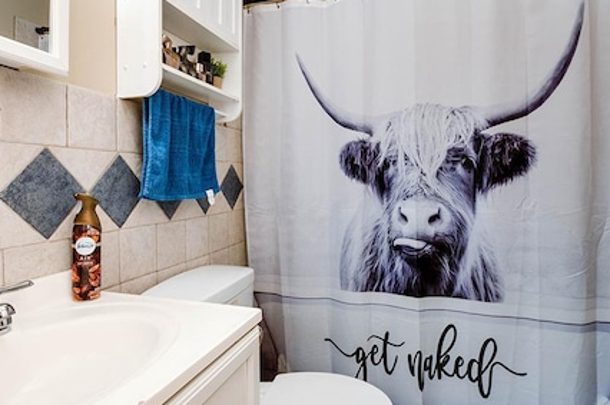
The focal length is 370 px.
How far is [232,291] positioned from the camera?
1.23 metres

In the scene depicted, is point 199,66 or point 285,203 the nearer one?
point 199,66

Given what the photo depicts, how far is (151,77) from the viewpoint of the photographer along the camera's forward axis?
1002 millimetres

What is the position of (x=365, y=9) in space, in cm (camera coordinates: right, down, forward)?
(25, -80, 152)

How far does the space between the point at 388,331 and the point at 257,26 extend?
1.45m

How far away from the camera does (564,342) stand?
1.43 meters

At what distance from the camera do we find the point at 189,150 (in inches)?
48.0

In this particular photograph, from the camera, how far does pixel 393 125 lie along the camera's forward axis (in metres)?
1.51

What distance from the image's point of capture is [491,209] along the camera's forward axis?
4.73 feet

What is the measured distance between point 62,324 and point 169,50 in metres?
0.79

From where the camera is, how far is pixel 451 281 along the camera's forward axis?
4.95ft

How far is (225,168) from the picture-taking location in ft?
5.28

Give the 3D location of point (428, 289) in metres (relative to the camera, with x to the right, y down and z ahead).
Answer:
(0.49, 0.34, 1.53)

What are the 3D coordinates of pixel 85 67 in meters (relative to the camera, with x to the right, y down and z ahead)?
(-0.58, -0.35, 0.94)

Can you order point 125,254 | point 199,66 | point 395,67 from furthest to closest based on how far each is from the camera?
point 395,67, point 199,66, point 125,254

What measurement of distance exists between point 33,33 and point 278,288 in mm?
1312

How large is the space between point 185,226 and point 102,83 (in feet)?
1.80

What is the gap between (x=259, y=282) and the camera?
1.75 m

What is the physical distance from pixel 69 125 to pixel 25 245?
0.30 meters

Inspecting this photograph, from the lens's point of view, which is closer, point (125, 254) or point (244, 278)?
point (125, 254)

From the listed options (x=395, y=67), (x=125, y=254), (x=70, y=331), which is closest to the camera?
(x=70, y=331)

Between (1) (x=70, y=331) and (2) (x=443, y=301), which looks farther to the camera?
(2) (x=443, y=301)

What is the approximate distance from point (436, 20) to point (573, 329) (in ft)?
4.11
